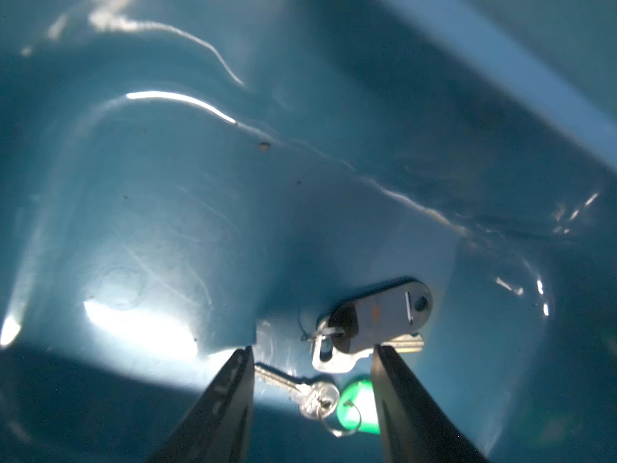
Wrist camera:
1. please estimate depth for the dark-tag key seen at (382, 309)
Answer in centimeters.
Maybe 11.2 centimeters.
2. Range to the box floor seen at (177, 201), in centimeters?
The box floor seen at (177, 201) sits about 8.9 centimeters away.
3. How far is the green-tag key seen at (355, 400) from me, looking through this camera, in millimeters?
121 millimeters or so.
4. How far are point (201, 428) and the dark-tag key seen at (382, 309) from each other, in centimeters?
The distance is about 7.6 centimeters.
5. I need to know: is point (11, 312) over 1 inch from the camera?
yep
